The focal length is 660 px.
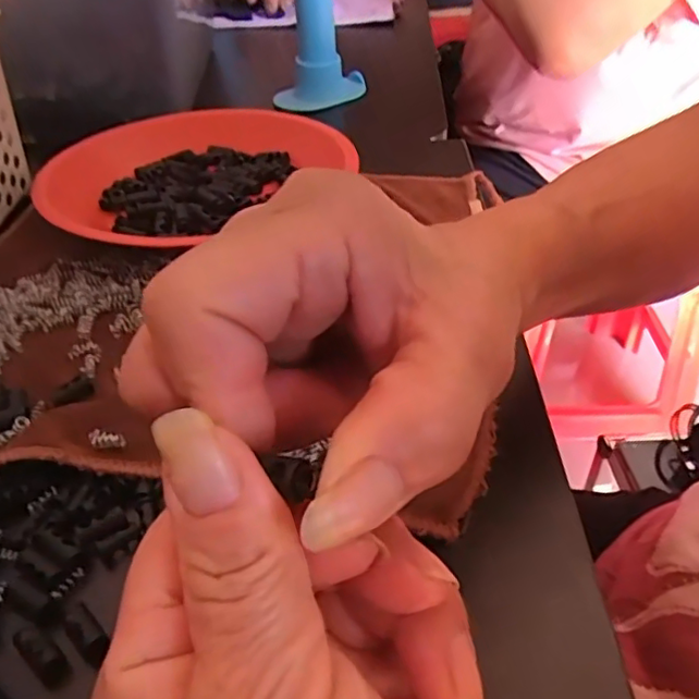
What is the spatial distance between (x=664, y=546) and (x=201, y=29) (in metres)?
0.731

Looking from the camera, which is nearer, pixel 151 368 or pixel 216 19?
pixel 151 368

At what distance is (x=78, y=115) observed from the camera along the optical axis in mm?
538

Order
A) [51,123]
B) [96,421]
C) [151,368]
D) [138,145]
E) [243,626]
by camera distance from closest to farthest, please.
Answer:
1. [243,626]
2. [151,368]
3. [96,421]
4. [138,145]
5. [51,123]

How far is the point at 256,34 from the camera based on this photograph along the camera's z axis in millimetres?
815

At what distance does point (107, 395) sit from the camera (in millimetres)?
293

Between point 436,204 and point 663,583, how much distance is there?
0.251 metres

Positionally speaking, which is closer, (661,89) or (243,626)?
(243,626)

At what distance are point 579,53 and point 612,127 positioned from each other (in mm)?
174

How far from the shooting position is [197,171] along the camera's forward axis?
45.9cm

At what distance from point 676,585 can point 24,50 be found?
0.579m

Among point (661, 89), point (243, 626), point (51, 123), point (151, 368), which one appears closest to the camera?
point (243, 626)

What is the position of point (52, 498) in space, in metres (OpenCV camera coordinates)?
(-0.118, 0.059, 0.261)

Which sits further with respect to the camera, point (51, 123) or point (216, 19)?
point (216, 19)

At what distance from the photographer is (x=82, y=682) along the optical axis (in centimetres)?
22.0

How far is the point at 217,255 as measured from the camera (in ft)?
0.437

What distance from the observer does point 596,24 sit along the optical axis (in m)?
0.616

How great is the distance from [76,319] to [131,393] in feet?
0.742

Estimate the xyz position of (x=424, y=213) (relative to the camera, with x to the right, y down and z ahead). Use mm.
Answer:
(48, -87, 419)

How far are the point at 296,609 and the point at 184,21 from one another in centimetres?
79.5

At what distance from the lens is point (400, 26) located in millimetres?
793

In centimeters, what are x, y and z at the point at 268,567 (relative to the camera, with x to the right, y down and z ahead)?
(-1.5, 4.1, 12.3)

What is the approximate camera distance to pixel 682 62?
74.1 cm
